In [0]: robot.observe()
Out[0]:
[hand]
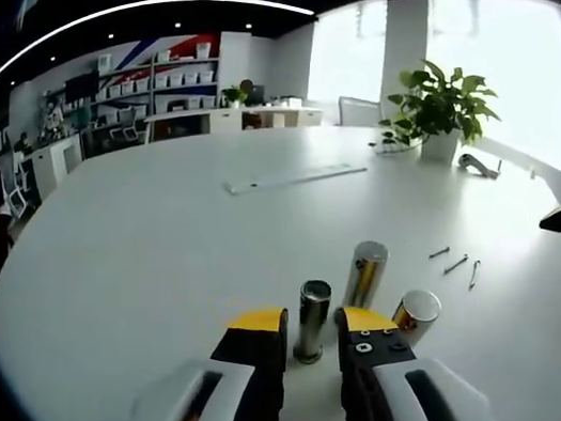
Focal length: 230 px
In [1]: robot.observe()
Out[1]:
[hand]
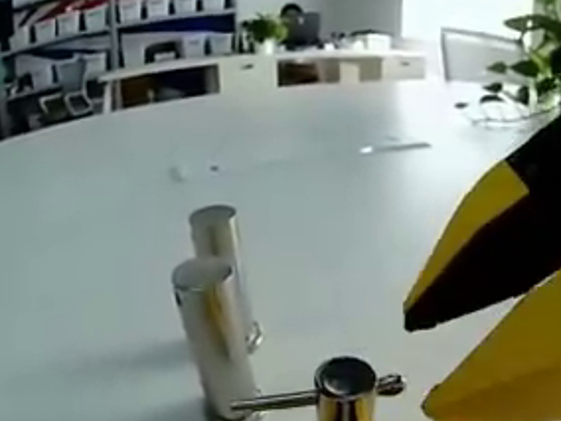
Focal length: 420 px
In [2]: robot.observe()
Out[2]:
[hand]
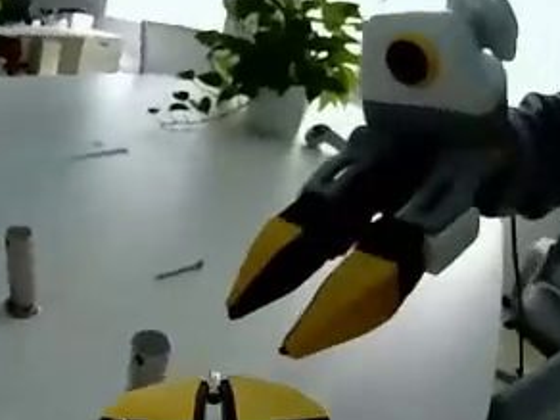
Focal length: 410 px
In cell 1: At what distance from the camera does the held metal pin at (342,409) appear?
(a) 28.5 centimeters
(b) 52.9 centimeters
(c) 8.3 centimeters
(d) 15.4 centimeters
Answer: c
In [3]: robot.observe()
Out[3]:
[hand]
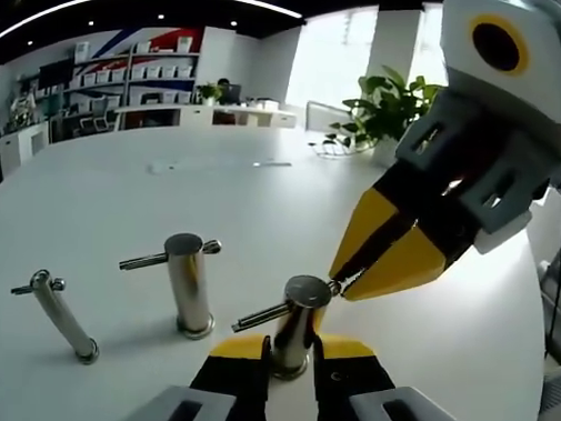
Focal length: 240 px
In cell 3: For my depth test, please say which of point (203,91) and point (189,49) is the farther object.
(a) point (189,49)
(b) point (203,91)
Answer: a
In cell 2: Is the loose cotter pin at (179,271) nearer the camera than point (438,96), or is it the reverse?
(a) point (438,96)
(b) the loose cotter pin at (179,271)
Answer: a
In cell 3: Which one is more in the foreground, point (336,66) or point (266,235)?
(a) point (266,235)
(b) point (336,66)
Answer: a
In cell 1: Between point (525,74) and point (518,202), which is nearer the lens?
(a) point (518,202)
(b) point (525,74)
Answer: a
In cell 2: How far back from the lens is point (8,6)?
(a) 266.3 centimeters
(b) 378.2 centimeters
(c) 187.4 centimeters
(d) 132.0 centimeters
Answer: a
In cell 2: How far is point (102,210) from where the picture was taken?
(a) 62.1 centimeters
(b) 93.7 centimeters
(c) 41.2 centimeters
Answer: c
